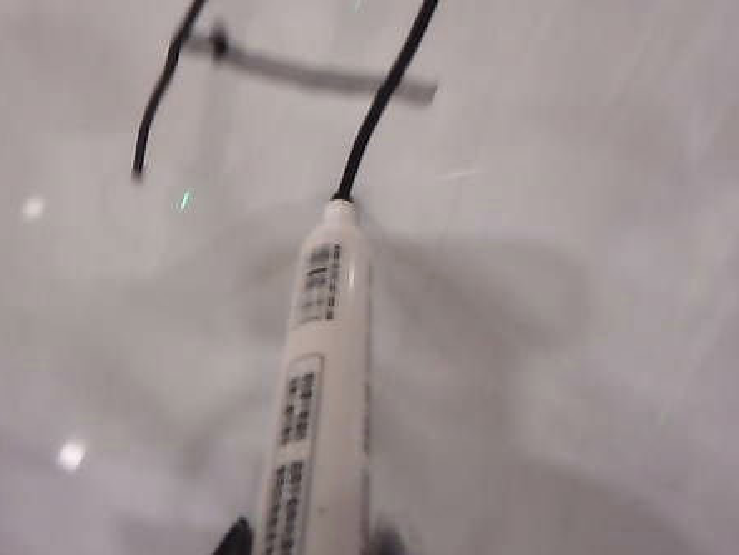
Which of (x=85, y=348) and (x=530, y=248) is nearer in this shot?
(x=530, y=248)

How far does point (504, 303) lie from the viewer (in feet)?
0.554

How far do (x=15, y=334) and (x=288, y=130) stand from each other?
0.113 meters

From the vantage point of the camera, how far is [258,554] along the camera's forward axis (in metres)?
0.089

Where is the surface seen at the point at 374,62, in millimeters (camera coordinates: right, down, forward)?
(1, -45, 156)

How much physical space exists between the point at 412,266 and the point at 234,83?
0.057 meters

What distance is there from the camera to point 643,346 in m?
0.162

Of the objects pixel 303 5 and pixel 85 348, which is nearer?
pixel 303 5

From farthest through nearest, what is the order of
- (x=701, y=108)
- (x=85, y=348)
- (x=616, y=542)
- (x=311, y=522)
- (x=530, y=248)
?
(x=85, y=348), (x=616, y=542), (x=530, y=248), (x=701, y=108), (x=311, y=522)

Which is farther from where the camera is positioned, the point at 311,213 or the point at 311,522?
the point at 311,213

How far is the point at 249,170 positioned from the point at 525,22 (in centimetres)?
7.1

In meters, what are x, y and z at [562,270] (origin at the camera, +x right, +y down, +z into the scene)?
(0.041, -0.002, 0.161)

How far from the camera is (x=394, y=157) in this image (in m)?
0.163

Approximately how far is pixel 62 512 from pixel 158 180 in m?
0.130

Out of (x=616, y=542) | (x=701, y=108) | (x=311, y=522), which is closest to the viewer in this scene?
(x=311, y=522)

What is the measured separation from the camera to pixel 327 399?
109 millimetres

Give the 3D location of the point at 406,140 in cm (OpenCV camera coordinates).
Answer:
(0.8, -2.9, 16.1)

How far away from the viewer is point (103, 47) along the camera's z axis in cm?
17.5

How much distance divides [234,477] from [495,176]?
0.391 feet

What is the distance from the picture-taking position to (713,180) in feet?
0.472

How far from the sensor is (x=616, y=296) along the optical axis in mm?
160

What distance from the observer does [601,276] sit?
159mm
